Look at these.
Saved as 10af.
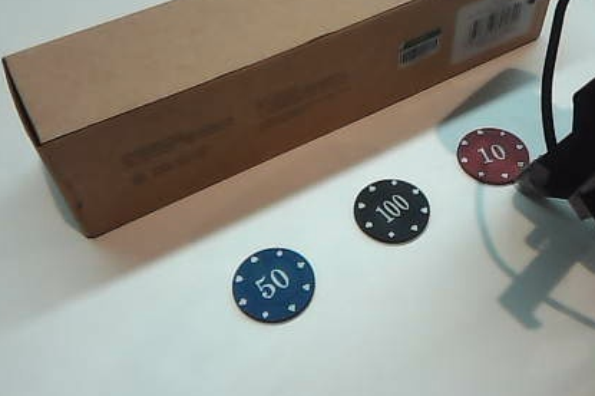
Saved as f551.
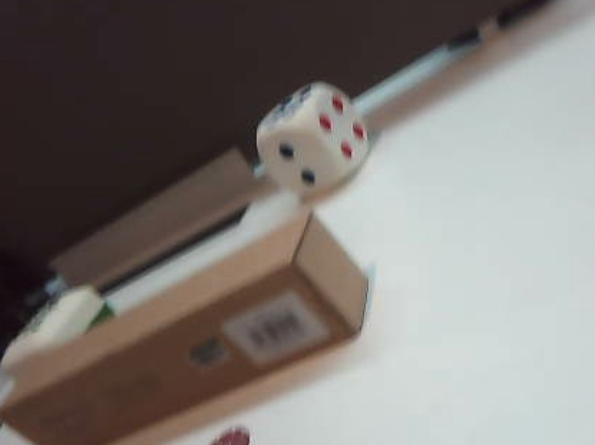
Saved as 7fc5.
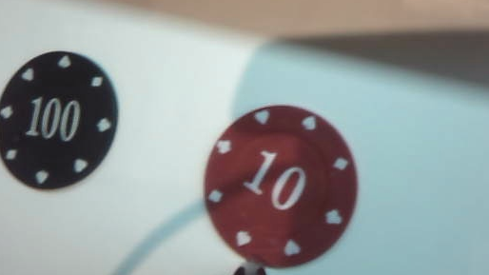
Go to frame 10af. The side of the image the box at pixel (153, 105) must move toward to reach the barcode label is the right.
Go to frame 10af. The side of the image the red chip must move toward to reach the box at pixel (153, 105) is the left.
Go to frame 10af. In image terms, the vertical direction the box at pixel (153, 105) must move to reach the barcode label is up.
